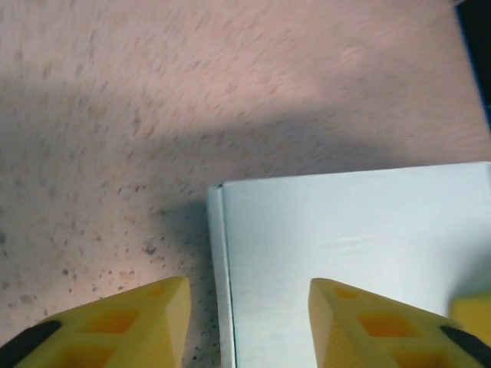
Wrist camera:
Question: Is the box at pixel [401, 234] leftward or rightward of the gripper?
Answer: Right.

Question: If the end effector travels 0.033 m straight along where it's pointed, does it stop short of the box at pixel [401, 234]? Return a boolean.
Answer: True

